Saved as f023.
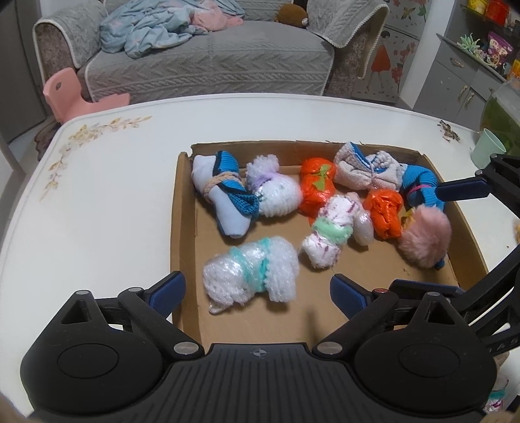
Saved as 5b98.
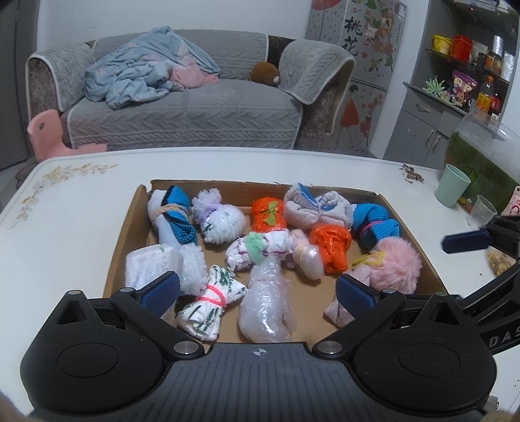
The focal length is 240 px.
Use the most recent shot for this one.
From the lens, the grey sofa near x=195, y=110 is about 94.2 centimetres away.
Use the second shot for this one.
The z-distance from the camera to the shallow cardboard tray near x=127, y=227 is 19.5 centimetres.
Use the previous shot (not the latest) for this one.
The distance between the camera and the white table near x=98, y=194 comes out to 24.9 centimetres.
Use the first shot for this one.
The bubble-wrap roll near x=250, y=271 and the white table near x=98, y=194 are 21.7 centimetres apart.
